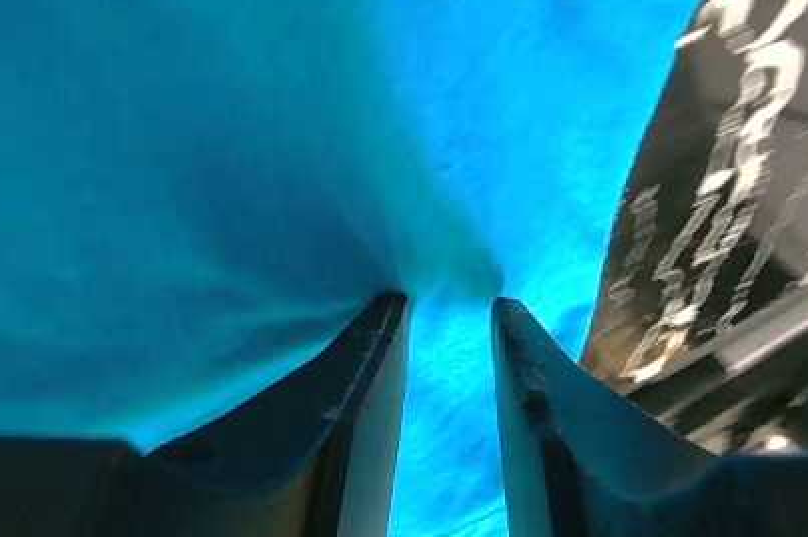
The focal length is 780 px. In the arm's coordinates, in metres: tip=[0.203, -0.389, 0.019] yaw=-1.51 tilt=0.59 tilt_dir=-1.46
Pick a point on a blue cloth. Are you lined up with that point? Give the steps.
Blue cloth: pixel (223, 29)
Spot straight below the gripper: (442, 308)
Offset right in the image ≈ -0.026 m
Offset up in the image ≈ 0.069 m
Image right, in the arm's axes = (cos(yaw), sin(yaw)) = (cos(-1.51), sin(-1.51)) = (0.061, -0.998)
Image up, in the arm's axes = (-sin(yaw), cos(yaw)) = (0.998, 0.061)
Move = offset right × image right + offset up × image up = -0.026 × (0.061, -0.998) + 0.069 × (0.998, 0.061) = (0.067, 0.030) m
New position = tip + move = (0.203, -0.389) + (0.067, 0.030) = (0.270, -0.359) m
Length of the move = √(0.067² + 0.030²) = 0.073 m
Lined up (within 0.02 m)? 0.073 ≥ 0.02, so no
